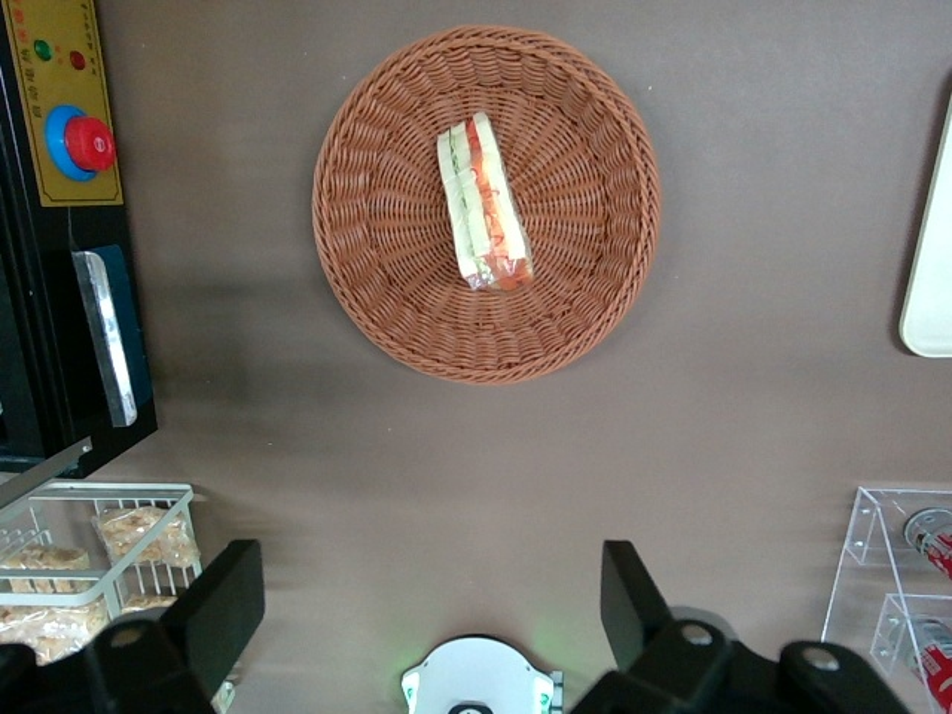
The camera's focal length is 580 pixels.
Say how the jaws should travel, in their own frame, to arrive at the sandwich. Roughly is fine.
Move the gripper 0.02 m right, 0.13 m up and 0.30 m forward.
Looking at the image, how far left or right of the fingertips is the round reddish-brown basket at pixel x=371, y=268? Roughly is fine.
Best guess: 0.09 m left.
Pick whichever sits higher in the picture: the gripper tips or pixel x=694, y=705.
In the picture, the gripper tips appear higher than pixel x=694, y=705.
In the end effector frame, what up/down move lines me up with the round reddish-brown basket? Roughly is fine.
I'd say 0.08 m up.
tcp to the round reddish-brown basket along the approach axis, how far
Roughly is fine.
Estimated 0.40 m.
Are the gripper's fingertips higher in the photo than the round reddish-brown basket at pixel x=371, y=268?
No.
